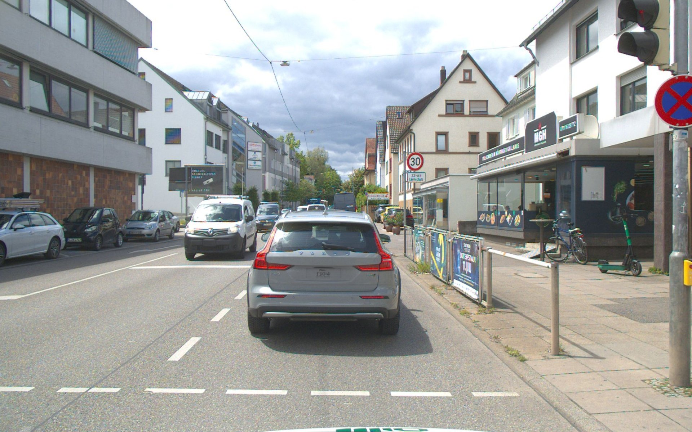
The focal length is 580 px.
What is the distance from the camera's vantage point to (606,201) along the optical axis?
1559 cm

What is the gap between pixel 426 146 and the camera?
4806 cm

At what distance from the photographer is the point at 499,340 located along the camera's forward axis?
22.0 feet

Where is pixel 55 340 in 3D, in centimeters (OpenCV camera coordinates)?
(-336, 139, 660)

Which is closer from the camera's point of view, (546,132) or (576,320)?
(576,320)

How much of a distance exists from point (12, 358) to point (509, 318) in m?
5.93

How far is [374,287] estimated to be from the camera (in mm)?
6273

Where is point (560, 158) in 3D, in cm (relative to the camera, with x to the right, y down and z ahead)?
(604, -149, 1681)

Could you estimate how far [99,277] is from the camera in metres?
13.1

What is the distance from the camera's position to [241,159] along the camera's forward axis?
234ft

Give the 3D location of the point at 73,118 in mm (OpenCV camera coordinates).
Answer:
(-13017, -4174, 27235)

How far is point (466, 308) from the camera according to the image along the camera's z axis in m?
8.85

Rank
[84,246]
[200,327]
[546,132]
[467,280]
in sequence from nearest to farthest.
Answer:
1. [200,327]
2. [467,280]
3. [546,132]
4. [84,246]

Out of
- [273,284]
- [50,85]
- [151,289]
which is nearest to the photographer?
[273,284]

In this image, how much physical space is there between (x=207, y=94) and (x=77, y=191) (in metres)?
37.3

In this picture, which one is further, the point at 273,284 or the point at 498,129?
the point at 498,129

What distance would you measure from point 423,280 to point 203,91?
55.4m

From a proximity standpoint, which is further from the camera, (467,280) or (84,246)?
(84,246)

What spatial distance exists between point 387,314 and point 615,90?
1663cm

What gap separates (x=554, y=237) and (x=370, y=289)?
36.5 feet

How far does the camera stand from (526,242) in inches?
793

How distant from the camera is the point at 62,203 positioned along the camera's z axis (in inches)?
1023

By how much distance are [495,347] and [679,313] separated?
123 inches
